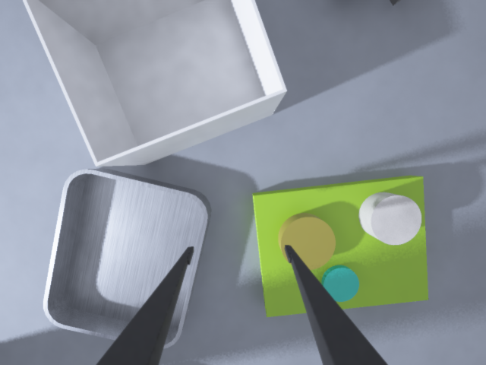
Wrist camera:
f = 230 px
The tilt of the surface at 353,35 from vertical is 90 degrees.
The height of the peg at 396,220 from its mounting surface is 0.023 metres.
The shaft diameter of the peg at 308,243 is 0.054 metres.
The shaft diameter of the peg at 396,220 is 0.048 metres.
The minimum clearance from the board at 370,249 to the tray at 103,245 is 0.048 metres.
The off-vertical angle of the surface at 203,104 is 90 degrees.
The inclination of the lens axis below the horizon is 85 degrees.
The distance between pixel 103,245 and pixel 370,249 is 0.293 metres.
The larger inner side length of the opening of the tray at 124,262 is 0.164 metres.
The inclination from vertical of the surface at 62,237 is 1 degree.
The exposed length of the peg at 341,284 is 0.007 metres.
